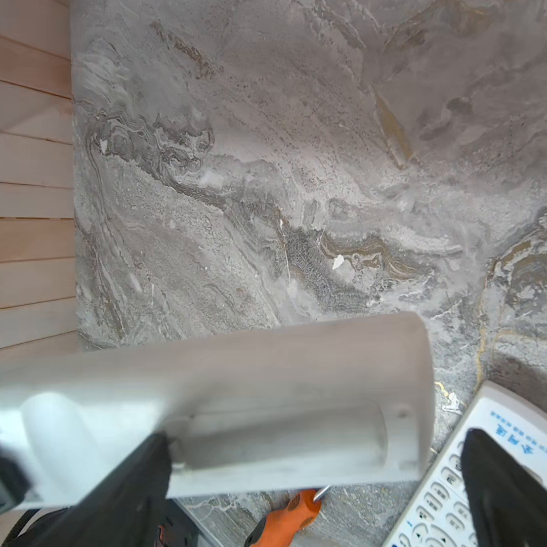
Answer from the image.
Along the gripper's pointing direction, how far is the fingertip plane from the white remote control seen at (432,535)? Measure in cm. To be level with the white remote control seen at (432,535), the gripper must still advance 5.2 cm.
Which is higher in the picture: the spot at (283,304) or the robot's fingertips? In the picture, the spot at (283,304) appears higher than the robot's fingertips.
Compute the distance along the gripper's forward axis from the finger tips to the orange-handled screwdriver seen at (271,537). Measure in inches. Depth-wise, along the approach, the orange-handled screwdriver seen at (271,537) lies in front of the fingers by 3.7 in.
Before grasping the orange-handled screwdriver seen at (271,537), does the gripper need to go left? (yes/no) yes
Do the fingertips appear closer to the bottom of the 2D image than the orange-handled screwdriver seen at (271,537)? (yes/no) No.
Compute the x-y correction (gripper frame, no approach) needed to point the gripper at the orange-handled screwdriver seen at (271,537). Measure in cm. The alignment correction needed for the orange-handled screwdriver seen at (271,537) in the tool frame is 3.4 cm to the left and 24.0 cm down.
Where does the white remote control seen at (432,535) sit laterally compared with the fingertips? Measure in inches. Compared with the fingertips, the white remote control seen at (432,535) sits off to the side by 3.1 in to the right.
